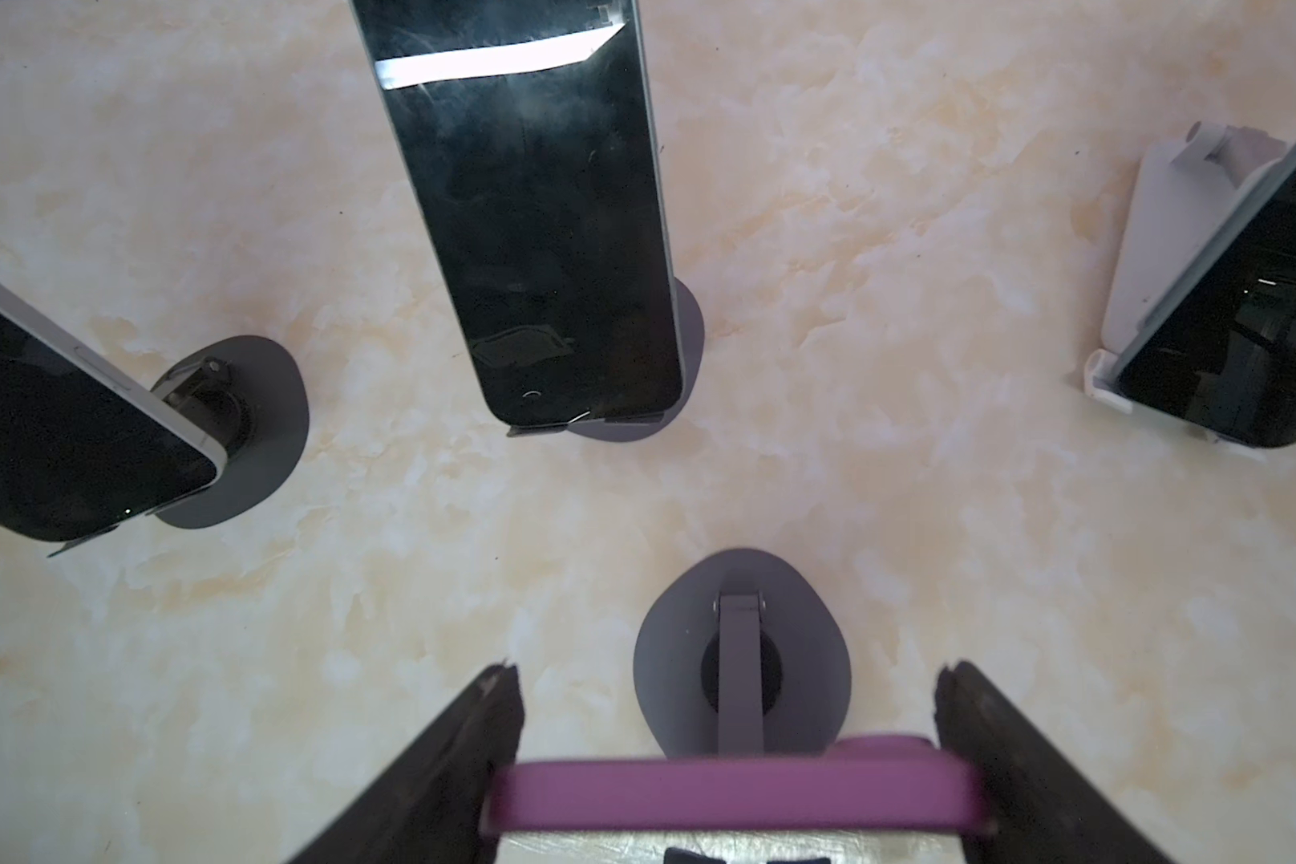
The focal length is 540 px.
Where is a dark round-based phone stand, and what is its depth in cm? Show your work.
Location: (238, 387)
Edge pixels: (228, 338), (233, 515)
Apparent size = √((233 - 228)² + (515 - 338)²) = 177 px
Physical size ≈ 8.2 cm
Distance from the camera = focal length · physical size / apparent size = 540 · 8.2 / 177 = 25.0 cm
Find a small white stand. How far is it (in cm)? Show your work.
Location: (1195, 180)
Edge pixels: (1083, 376), (1230, 126)
Apparent size = √((1230 - 1083)² + (376 - 126)²) = 290 px
Physical size ≈ 12.2 cm
Distance from the camera = focal length · physical size / apparent size = 540 · 12.2 / 290 = 22.7 cm
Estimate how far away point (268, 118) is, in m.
0.300
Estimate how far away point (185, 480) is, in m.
0.200
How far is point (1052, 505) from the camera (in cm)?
22.8
